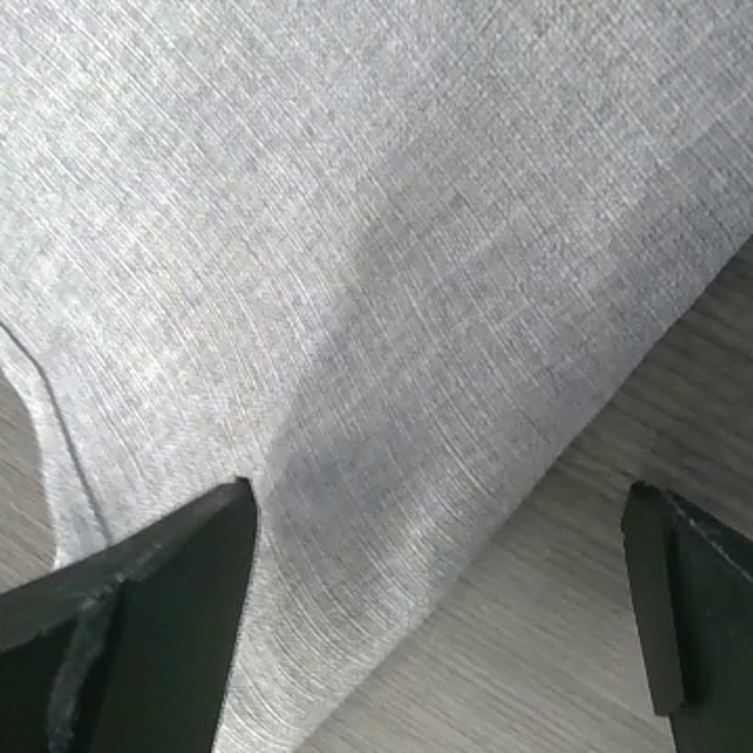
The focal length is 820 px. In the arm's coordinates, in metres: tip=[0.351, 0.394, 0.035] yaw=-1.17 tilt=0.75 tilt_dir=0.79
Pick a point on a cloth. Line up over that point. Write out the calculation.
Cloth: pixel (321, 206)
Where the gripper would land: (455, 496)
Error right in the image ≈ -0.029 m
Error up in the image ≈ 0.055 m
Image right, in the arm's axes = (cos(yaw), sin(yaw)) = (cos(-1.17), sin(-1.17)) = (0.390, -0.921)
Image up, in the arm's axes = (-sin(yaw), cos(yaw)) = (0.921, 0.390)
Move = error right * image right + error up * image up = -0.029 * (0.390, -0.921) + 0.055 * (0.921, 0.390) = (0.039, 0.048) m
Goal = tip + move = (0.351, 0.394) + (0.039, 0.048) = (0.390, 0.442) m
Distance to move = sqrt(0.039^2 + 0.048^2) = 0.062 m
Lined up already (within 0.02 m)? 0.062 >= 0.02, so no
